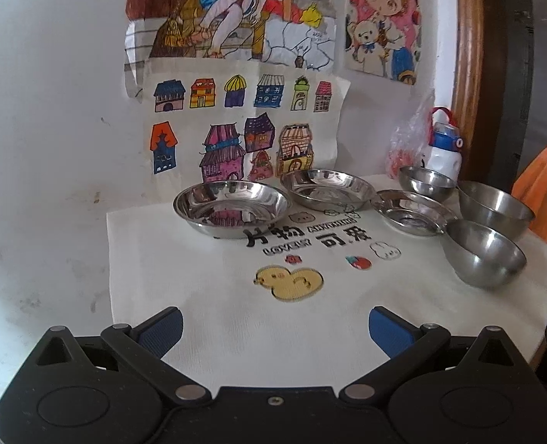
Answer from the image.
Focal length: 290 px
nearest pick (the surface at x=441, y=322, the surface at x=167, y=34) ... surface at x=441, y=322
nearest pick (the surface at x=112, y=355, the surface at x=450, y=126) ... surface at x=112, y=355
nearest pick (the surface at x=176, y=207, the surface at x=350, y=378) ... surface at x=350, y=378
depth to the surface at x=92, y=270 (inches) ... 17
spatial distance the surface at x=167, y=34 to the surface at x=92, y=270 (inches) ... 16
